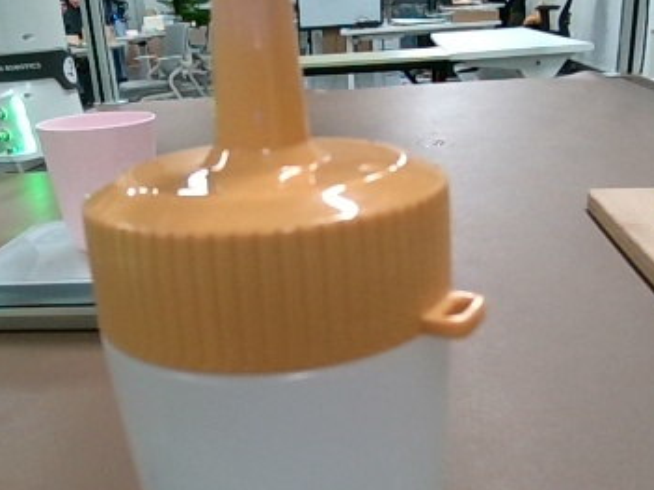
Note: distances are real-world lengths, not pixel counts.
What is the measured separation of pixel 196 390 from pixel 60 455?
25.0 centimetres

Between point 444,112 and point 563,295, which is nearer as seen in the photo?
point 563,295

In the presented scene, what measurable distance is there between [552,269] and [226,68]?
442 mm

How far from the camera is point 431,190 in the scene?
101mm

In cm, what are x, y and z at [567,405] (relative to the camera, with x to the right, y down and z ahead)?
(11.2, 7.5, 33.6)

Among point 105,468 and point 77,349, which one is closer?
point 105,468

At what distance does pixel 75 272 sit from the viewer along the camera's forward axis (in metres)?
0.444

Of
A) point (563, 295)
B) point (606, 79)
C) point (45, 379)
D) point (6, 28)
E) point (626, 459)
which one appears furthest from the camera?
point (606, 79)

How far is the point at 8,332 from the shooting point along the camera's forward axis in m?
0.449

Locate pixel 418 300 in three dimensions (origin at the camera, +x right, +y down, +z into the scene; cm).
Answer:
(1.3, 0.8, 10.1)

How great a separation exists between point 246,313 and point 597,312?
0.383 m

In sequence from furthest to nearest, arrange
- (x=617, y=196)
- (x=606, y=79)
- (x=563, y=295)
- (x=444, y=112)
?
(x=606, y=79), (x=444, y=112), (x=617, y=196), (x=563, y=295)

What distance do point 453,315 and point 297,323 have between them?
0.025 meters

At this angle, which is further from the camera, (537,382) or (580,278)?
(580,278)

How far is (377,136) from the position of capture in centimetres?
103.3

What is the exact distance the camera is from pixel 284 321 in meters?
0.093

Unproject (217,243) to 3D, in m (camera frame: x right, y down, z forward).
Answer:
(-0.014, 0.000, 0.091)

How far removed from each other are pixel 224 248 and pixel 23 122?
1021 mm

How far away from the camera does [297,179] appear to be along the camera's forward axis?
9.8 cm

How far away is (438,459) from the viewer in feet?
0.413

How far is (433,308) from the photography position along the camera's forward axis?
0.104 m

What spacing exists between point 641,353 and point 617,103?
0.927 meters

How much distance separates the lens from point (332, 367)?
0.097 metres
